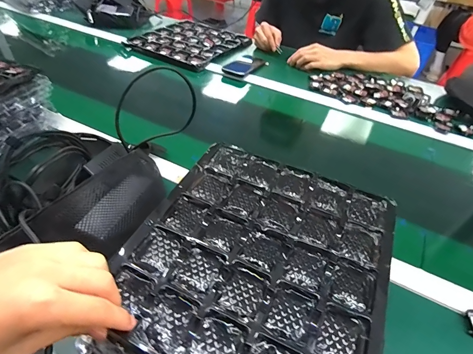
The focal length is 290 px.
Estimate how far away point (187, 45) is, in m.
0.998
